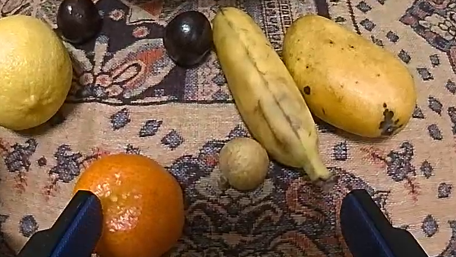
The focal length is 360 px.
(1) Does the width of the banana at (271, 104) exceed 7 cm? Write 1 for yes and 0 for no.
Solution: 0
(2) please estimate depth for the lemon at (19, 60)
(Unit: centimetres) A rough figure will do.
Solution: 14
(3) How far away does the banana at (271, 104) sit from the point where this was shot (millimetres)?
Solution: 153
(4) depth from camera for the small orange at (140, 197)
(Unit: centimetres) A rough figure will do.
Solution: 13
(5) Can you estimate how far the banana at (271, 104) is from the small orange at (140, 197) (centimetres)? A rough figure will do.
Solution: 7
